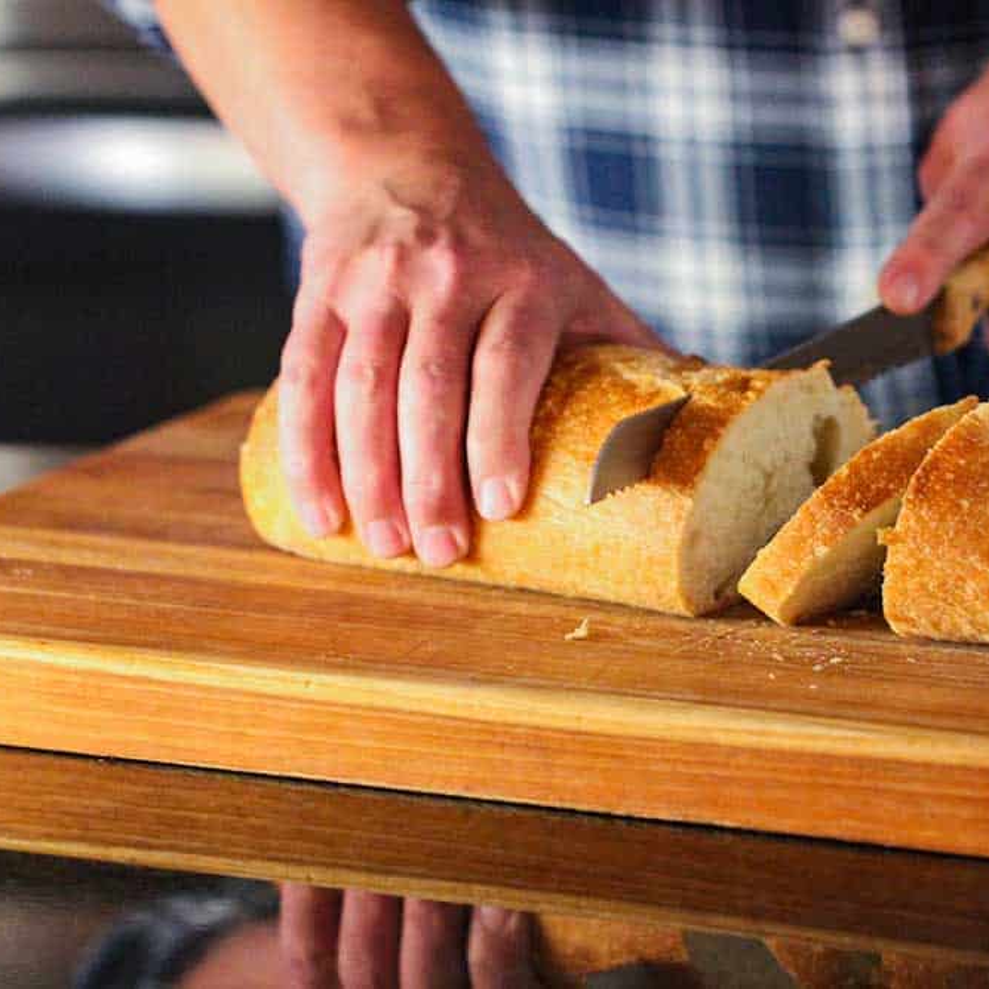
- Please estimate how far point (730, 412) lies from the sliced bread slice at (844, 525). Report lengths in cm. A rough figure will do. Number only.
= 7
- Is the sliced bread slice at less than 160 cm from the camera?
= Yep
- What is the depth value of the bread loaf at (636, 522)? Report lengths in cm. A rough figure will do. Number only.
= 102
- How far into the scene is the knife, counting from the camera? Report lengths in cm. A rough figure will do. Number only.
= 110
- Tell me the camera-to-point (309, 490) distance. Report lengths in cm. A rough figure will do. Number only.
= 105
